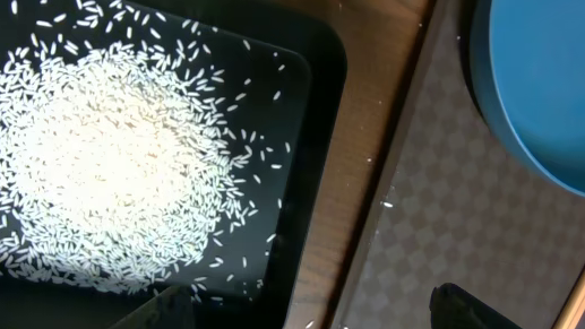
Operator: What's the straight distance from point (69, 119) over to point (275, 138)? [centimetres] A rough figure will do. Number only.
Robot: 12
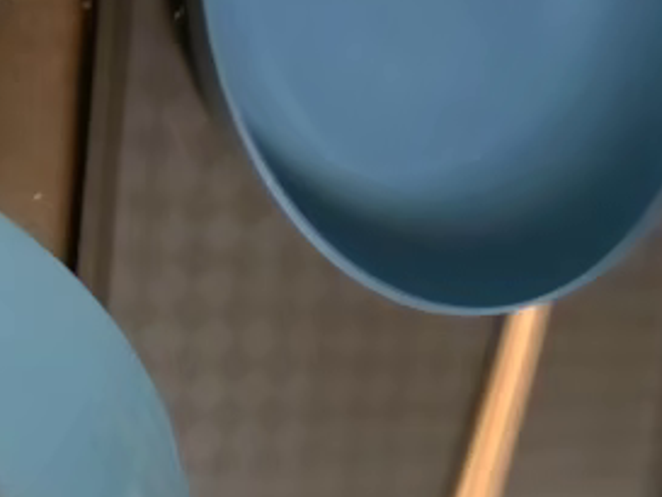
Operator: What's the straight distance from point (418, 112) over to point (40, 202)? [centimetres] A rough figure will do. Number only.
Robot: 14
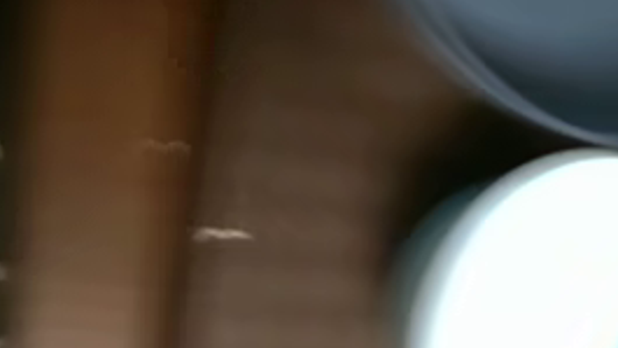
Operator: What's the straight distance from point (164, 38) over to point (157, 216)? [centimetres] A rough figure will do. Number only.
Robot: 5
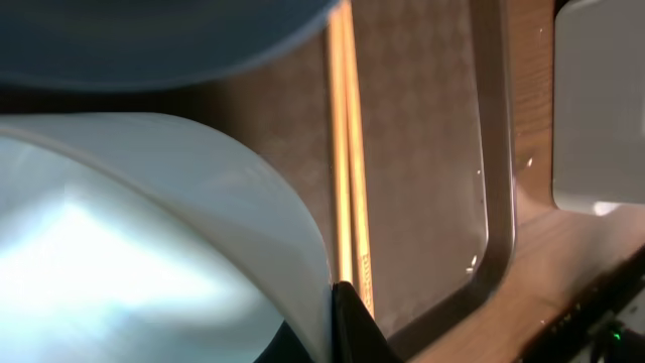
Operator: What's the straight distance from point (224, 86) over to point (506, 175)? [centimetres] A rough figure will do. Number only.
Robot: 20
